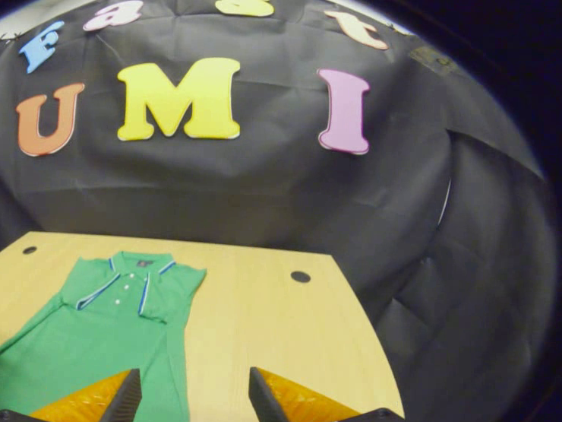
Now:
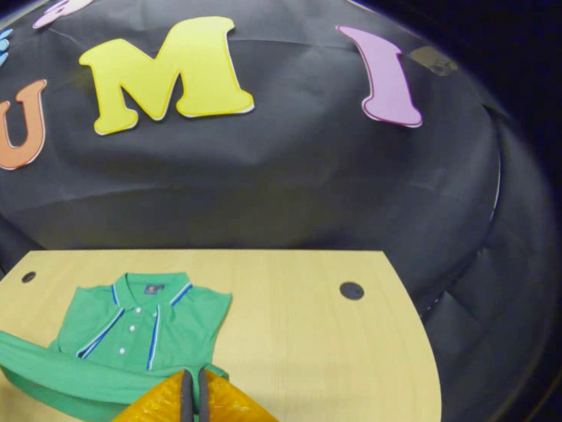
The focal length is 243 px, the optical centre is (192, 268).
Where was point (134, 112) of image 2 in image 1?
[151, 127]
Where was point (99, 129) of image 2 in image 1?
[121, 135]
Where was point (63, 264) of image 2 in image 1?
[62, 244]
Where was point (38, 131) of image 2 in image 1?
[67, 127]
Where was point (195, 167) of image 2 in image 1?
[189, 175]
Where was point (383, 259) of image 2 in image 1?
[331, 261]
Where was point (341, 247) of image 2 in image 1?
[295, 248]
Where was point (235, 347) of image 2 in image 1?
[207, 302]
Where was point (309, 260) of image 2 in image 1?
[268, 254]
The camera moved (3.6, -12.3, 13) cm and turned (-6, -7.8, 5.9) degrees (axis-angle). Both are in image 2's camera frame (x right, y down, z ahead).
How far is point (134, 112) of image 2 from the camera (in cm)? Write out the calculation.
In image 1: (151, 127)
Lens distortion: too large to triangulate
Depth ~ 40.5 cm
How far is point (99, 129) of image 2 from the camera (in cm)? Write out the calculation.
In image 1: (121, 135)
Lens distortion: too large to triangulate
Depth ~ 44.2 cm
